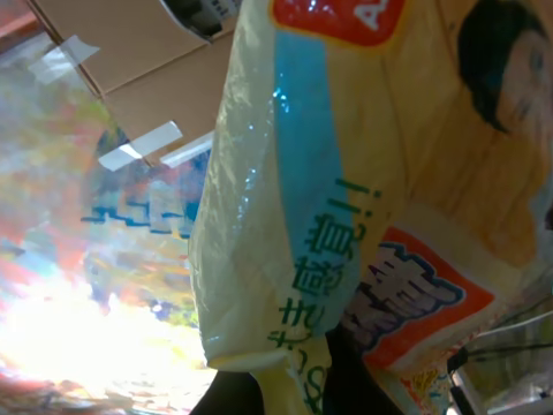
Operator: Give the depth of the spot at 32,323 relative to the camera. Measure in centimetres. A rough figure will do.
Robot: about 128 cm
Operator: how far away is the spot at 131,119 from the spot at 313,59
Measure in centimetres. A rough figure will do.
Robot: about 93 cm
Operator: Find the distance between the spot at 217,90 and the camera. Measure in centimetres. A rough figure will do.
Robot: about 89 cm
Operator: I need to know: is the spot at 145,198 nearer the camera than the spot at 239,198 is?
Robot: nope
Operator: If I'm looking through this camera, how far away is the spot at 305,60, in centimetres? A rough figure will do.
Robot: about 6 cm
